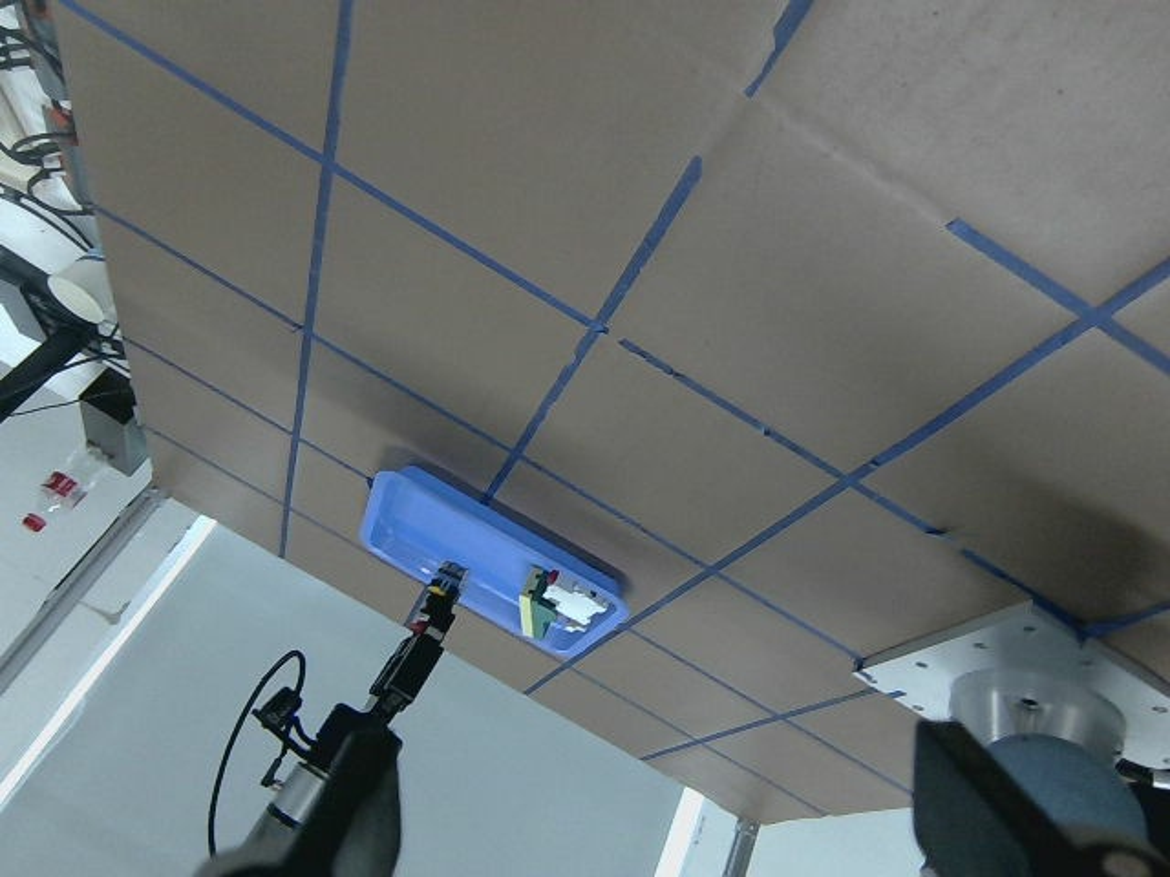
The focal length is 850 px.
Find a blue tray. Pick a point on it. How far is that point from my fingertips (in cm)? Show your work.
Where the fingertips would meet: at (651, 744), depth: about 16.0 cm
Blue tray: at (421, 525), depth: about 108.7 cm
Forward = object depth - fingertip depth = 108.7 - 16.0 = 92.7 cm
Right of the fingertips: about -22.6 cm
Down from the fingertips: about 5.3 cm
Distance = sqrt(forward^2 + right^2 + down^2) = sqrt(92.7^2 + (-22.6)^2 + 5.3^2) = 95.6 cm
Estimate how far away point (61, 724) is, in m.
2.188
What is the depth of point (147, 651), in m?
2.315
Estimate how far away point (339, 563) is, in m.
1.341
